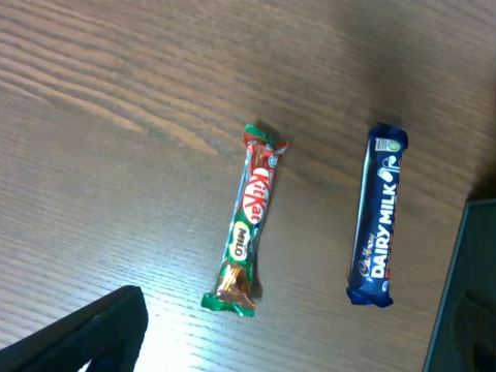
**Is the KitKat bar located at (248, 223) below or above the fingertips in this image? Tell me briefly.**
The KitKat bar located at (248, 223) appears above the fingertips in the image.

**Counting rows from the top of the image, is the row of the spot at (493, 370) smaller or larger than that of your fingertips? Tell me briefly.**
The row number is larger for the spot at (493, 370).

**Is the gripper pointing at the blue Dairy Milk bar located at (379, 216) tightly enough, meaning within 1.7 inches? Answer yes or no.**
No

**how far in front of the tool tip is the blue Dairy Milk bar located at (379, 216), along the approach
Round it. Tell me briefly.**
6 inches in the pointing direction.

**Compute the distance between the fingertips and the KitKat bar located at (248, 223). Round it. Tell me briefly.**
About 6 inches straight-line.

